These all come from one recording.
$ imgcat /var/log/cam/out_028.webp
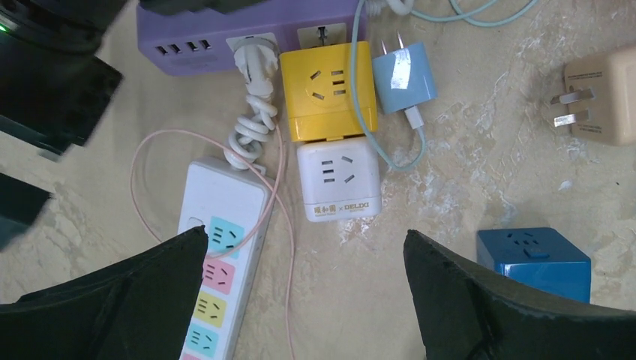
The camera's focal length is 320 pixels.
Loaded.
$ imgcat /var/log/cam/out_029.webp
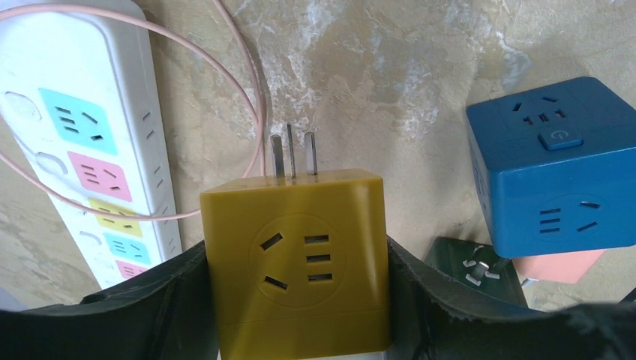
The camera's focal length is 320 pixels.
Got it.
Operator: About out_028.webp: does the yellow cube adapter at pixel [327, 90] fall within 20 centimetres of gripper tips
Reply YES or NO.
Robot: YES
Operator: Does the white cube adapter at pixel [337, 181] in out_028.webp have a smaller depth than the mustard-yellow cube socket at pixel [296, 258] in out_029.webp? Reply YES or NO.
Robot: NO
